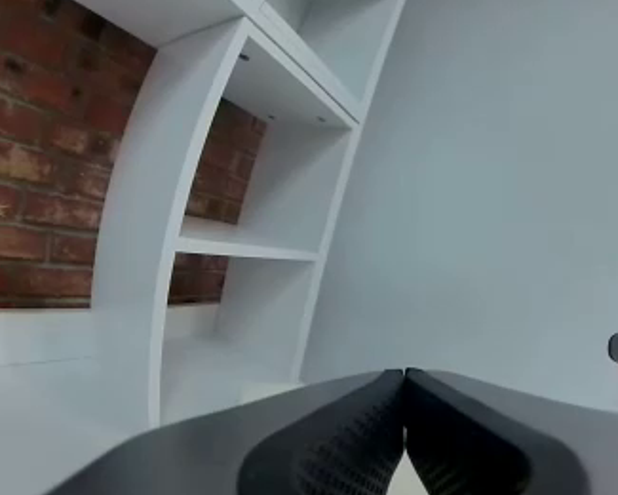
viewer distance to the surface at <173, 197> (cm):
29
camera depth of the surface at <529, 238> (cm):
55
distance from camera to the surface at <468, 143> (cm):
65
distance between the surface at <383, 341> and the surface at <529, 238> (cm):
48
